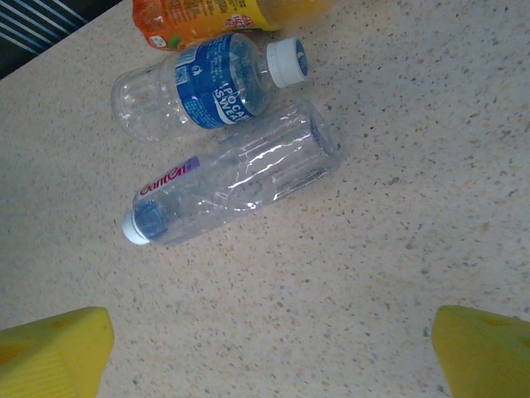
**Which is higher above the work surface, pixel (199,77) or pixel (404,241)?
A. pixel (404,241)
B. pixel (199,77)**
B.

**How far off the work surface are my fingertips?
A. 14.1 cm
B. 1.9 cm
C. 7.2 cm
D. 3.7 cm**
A.

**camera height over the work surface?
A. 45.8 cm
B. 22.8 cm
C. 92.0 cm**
B.

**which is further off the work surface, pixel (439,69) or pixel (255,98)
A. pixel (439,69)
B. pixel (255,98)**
B.

